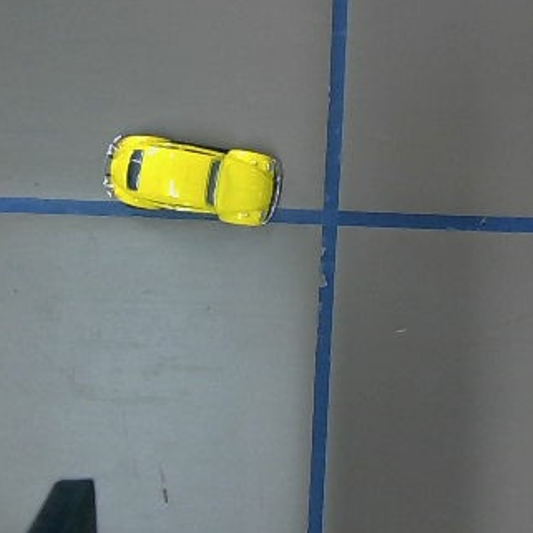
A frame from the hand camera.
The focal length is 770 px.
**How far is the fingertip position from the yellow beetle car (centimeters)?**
From the end effector fingertips to the yellow beetle car it is 34.1 cm.

